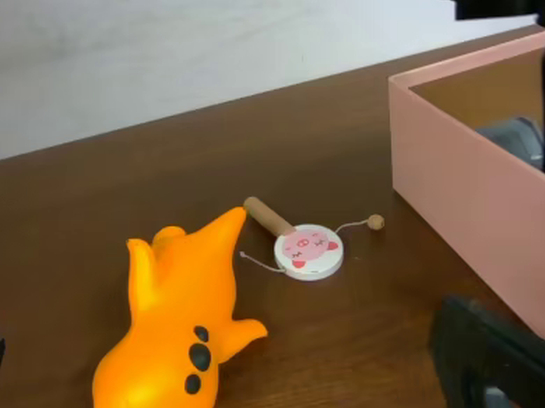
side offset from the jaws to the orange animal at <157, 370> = left: 1in
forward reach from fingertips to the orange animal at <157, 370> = 3in
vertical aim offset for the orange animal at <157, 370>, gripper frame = down: 4in
